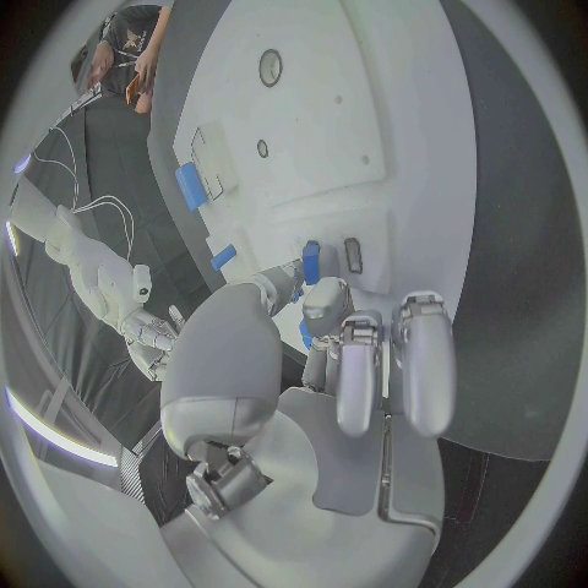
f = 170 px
Q1. What distance is the point at (157, 239) from the camera at? [centimeters] Format: JSON
A1. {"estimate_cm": 75.2}

Q2. How far from the camera would you say the point at (316, 107) is? [centimeters] Format: JSON
A2. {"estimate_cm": 7.2}

Q3. From where this photo was taken, how far away is the point at (349, 229)? [centimeters] Format: JSON
A3. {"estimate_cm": 10.7}

Q4. Taking depth into account, what's the distance between the point at (284, 174) and the point at (316, 107)? [centimeters] Format: JSON
A4. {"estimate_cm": 4.8}

Q5. What's the camera depth reading for the point at (216, 230)? [centimeters] Format: JSON
A5. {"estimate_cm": 26.9}

Q6. Could you estimate how far the point at (284, 174) is from the camera? [centimeters] Format: JSON
A6. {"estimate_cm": 11.4}

Q7. Give me the depth of the point at (436, 239). [centimeters] Format: JSON
A7. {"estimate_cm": 7.5}

Q8. How much distance separates the camera from the point at (382, 164)? [centimeters] Format: JSON
A8. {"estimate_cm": 7.0}

